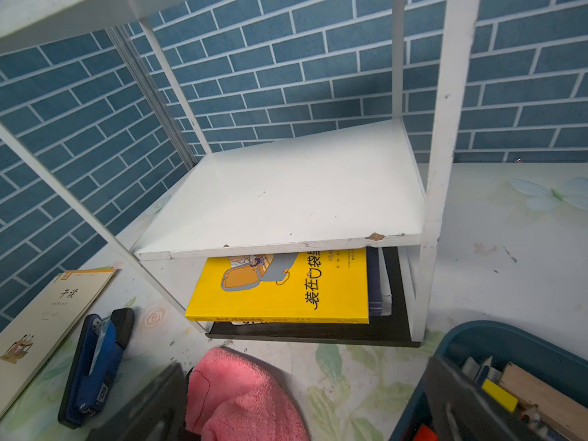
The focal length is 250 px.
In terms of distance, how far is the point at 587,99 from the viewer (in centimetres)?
38.8

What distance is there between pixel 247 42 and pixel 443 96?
1.943 feet

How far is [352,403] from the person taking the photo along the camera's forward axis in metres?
0.26

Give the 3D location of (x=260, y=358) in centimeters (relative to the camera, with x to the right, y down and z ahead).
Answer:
(-4.4, 17.3, 32.7)

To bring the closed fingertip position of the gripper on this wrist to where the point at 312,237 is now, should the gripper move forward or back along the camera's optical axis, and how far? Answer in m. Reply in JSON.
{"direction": "forward", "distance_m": 0.112}

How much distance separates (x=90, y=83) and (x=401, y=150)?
0.79 m

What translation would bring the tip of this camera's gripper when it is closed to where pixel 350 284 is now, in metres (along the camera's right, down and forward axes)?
(0.056, 0.010, 0.164)

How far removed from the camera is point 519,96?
422mm

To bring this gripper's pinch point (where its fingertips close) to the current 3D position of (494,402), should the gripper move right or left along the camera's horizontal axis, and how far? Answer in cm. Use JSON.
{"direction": "right", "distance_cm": 5.1}

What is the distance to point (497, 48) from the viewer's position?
400mm

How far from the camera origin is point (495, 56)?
40.6cm

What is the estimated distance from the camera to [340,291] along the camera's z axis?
254mm

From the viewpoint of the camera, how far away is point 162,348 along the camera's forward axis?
380 millimetres

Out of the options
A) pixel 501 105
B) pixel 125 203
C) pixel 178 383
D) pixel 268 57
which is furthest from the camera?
pixel 125 203

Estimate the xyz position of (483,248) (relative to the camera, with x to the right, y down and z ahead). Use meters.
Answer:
(0.281, 0.039, 0.358)

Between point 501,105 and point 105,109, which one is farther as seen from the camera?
point 105,109

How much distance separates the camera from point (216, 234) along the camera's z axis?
250mm

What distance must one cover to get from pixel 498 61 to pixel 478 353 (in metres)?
0.43

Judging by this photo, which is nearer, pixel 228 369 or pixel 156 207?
pixel 228 369

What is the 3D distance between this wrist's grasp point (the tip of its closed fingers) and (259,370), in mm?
225

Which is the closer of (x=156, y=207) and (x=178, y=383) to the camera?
(x=178, y=383)

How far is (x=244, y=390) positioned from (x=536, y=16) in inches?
24.53

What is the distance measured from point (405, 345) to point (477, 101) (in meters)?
0.43

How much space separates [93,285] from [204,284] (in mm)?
369

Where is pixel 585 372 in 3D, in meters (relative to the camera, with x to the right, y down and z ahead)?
(0.232, 0.113, 0.186)

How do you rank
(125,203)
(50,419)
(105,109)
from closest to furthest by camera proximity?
(50,419) < (105,109) < (125,203)

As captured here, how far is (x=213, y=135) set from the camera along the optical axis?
2.665 feet
